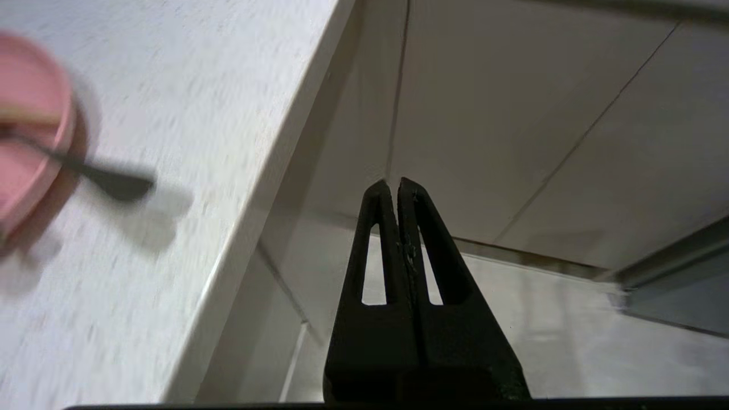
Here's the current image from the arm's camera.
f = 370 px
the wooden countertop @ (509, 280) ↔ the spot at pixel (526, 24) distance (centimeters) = wooden countertop not visible
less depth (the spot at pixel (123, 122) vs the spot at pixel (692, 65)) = spot at pixel (123, 122)
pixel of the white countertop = (171, 86)
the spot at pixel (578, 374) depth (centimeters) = 98.3
